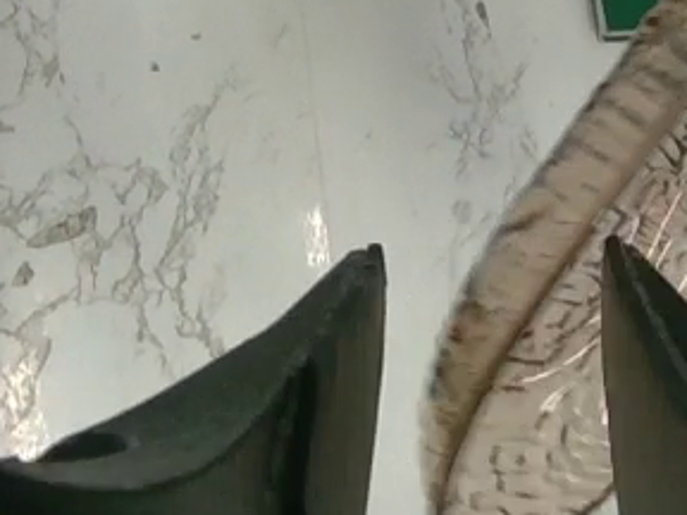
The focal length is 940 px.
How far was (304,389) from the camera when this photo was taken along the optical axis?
92 millimetres

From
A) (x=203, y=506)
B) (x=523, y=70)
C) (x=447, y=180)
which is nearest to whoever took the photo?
(x=203, y=506)

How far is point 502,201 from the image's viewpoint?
0.486 m

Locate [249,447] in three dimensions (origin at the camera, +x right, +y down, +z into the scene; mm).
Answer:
(-7, 15, 77)

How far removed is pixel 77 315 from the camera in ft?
1.195

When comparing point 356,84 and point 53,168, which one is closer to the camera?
point 53,168

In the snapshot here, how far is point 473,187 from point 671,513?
40.1 cm

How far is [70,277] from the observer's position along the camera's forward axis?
1.189 feet

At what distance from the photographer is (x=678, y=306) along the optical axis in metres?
0.109

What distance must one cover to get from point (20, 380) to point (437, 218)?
20.0 cm

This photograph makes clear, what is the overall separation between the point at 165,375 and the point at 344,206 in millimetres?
107

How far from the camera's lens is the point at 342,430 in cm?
10.8

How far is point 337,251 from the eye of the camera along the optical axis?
428mm

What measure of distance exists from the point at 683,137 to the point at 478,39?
292mm

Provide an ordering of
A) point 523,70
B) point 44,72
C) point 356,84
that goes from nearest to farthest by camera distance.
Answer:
point 44,72 → point 356,84 → point 523,70

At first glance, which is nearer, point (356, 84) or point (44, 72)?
point (44, 72)

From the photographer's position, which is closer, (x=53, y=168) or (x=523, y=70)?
(x=53, y=168)

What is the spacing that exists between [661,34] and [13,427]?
0.276 m

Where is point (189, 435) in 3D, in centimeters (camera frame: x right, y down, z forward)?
(-1.2, 1.4, 8.2)

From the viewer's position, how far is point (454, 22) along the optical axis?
46.7cm

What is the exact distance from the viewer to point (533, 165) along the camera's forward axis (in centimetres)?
49.9

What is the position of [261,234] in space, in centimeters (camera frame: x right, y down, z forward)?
(-3.3, -1.0, 40.6)

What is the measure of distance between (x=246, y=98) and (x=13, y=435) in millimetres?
154
